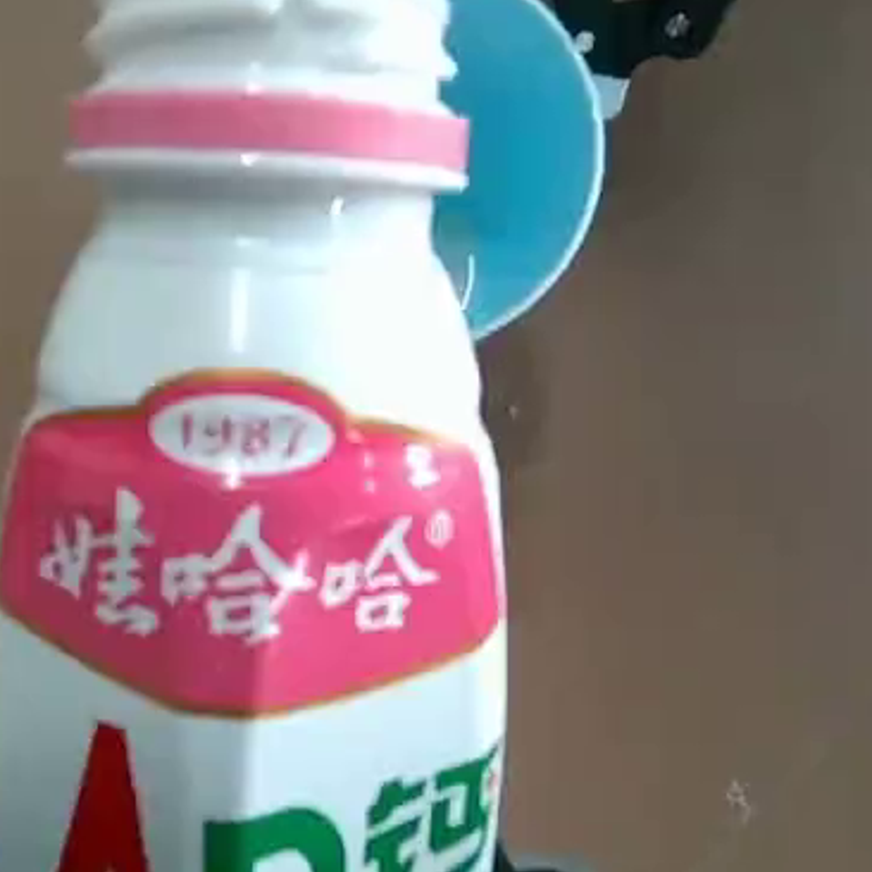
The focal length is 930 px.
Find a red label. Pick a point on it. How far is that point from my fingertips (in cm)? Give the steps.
Where the fingertips would meet: at (262, 794), depth: about 15.6 cm
Red label: at (246, 551), depth: about 7.3 cm
Forward = object depth - fingertip depth = 7.3 - 15.6 = -8.3 cm
Right of the fingertips: about 0.3 cm
Down from the fingertips: about -4.6 cm
Total distance = sqrt(forward^2 + right^2 + down^2) = sqrt((-8.3)^2 + 0.3^2 + (-4.6)^2) = 9.5 cm
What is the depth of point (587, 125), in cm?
16.3
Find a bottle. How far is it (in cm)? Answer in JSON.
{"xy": [246, 701], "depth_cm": 7.4}
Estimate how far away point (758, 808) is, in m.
0.245
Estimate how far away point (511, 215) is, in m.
0.175
